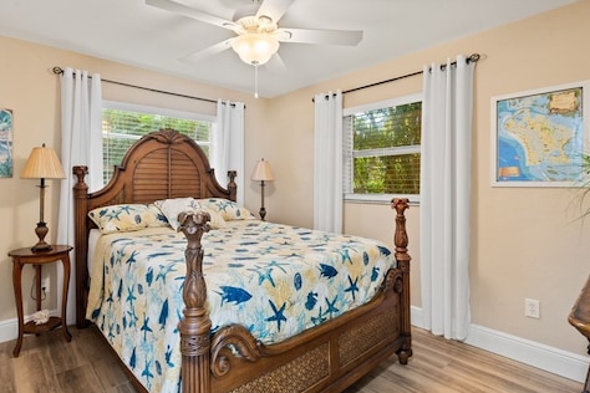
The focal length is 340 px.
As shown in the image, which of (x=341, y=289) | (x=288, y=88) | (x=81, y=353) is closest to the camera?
(x=341, y=289)

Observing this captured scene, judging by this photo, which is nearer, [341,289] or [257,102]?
[341,289]

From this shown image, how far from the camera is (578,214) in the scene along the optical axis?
2.45 metres

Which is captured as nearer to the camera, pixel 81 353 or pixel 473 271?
pixel 81 353

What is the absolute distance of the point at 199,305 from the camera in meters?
1.32

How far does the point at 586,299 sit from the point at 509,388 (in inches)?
58.1

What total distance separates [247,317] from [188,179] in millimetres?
2445

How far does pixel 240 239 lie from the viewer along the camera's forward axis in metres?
2.64

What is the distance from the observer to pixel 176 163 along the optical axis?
11.7 feet

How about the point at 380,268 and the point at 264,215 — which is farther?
the point at 264,215

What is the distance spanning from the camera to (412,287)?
332 cm

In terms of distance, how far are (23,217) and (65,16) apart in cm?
165

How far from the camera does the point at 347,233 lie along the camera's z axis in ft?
12.4

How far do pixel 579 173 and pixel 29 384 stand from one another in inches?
150

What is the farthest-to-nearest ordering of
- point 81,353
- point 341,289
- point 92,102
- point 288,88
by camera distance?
point 288,88
point 92,102
point 81,353
point 341,289

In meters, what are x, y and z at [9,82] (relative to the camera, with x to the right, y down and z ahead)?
(-2.35, -0.94, 2.49)

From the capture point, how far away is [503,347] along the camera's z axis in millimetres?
2758

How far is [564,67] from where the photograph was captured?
2.46 meters

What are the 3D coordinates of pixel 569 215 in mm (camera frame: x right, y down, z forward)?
(1825, 123, 2476)

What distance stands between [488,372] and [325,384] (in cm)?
131

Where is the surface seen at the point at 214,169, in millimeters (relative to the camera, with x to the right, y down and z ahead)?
(-971, -321, 3908)

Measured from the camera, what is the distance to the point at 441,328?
299 centimetres

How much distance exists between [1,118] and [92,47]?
95 cm
